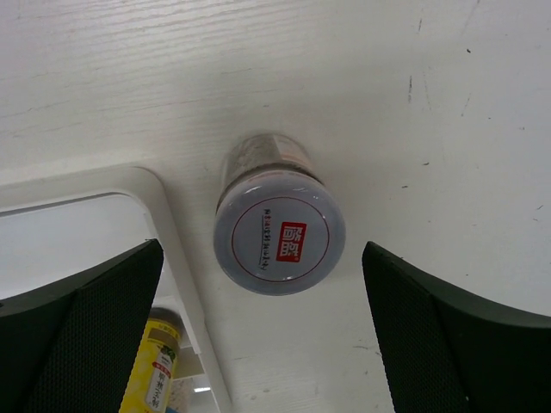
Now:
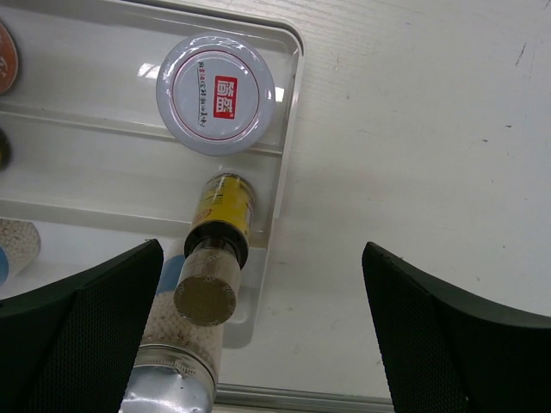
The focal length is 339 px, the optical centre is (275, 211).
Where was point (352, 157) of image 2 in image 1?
hidden
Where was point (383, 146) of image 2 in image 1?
hidden
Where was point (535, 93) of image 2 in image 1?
[443, 122]
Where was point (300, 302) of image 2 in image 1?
[273, 383]
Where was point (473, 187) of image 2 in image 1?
[409, 233]
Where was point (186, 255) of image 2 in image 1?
out of view
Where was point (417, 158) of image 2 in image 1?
hidden
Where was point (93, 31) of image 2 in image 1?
out of view
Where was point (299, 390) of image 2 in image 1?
out of view
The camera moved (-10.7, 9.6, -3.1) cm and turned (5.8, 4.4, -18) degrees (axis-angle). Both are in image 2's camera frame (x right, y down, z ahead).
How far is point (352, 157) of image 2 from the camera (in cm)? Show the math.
Match in image 1: hidden, so can't triangulate
Depth ≈ 28.8 cm
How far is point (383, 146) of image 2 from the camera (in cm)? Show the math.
Match in image 1: hidden, so can't triangulate
Depth ≈ 28.6 cm
